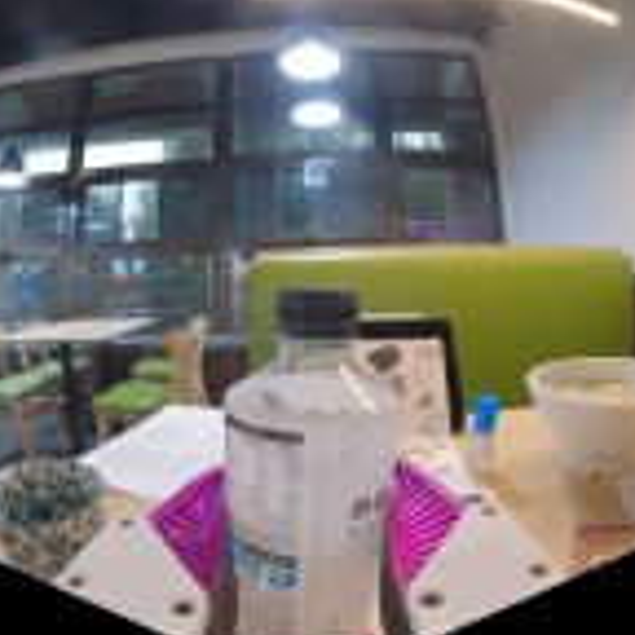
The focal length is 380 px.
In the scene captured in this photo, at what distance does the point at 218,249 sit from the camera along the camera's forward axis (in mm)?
2899

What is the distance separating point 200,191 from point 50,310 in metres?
1.755

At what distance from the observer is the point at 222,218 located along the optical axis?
9.445 ft

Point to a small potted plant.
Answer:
[37, 500]

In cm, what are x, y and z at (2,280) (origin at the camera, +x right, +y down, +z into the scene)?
(-310.2, -34.4, 282.0)

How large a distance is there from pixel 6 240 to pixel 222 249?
7.635 feet

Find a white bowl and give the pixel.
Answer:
(606, 407)

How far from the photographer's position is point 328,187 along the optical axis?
284.6 centimetres

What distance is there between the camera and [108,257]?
2.886 meters

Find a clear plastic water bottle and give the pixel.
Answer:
[310, 487]

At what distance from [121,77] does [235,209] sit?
1.847 meters

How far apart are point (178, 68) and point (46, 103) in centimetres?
148.4

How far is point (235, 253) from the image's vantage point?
289.9cm

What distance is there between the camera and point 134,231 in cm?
288.5

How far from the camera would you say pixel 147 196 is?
2.870m

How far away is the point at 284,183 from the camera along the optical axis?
2.859 metres

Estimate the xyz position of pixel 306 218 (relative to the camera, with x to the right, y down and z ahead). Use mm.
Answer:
(-82, -756, 2875)
